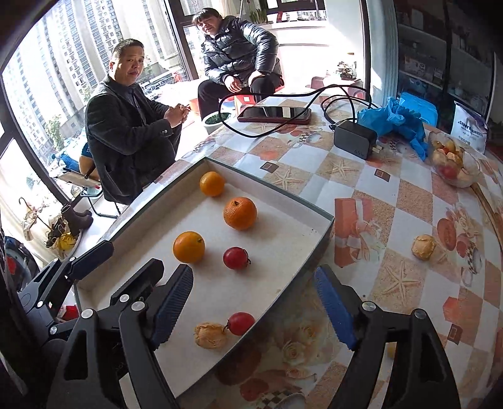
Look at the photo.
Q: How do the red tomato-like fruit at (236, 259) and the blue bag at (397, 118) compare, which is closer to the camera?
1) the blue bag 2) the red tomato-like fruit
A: 2)
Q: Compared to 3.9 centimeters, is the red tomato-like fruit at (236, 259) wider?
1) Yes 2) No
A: 2)
